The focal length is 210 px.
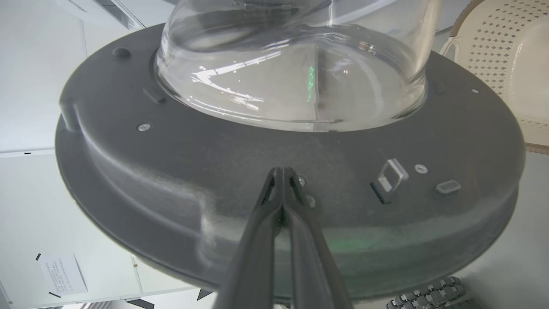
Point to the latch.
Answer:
(393, 174)

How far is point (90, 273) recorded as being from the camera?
2.052ft

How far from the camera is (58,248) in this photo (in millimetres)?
609

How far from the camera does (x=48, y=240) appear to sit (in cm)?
61.4
